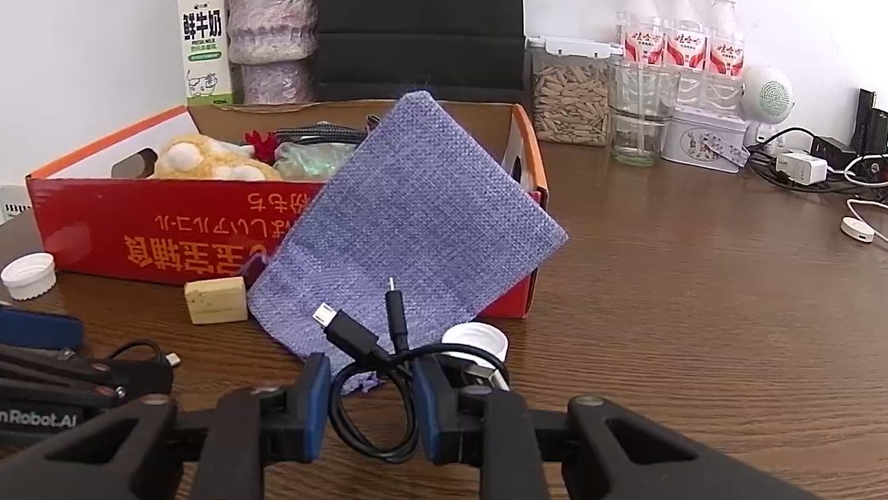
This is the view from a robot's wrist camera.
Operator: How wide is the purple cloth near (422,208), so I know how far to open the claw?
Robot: 12.9 centimetres.
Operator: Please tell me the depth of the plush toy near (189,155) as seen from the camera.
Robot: 33.9 centimetres.
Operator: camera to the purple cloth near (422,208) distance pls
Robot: 23.5 centimetres.
